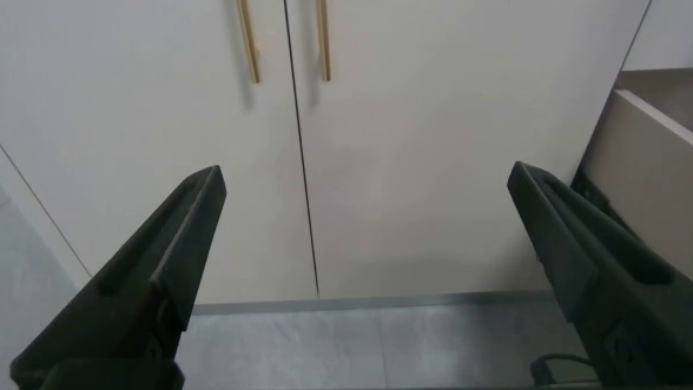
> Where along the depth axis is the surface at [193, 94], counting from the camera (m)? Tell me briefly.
The depth is 0.461m.
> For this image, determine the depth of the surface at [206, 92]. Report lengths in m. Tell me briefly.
0.460m, roughly.
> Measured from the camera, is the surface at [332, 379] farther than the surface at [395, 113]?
yes
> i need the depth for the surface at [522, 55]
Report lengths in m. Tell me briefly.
0.448m.
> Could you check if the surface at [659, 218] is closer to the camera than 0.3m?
no
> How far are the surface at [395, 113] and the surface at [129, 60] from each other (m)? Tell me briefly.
It's about 0.317m.
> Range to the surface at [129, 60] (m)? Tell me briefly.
It's 0.432m away.
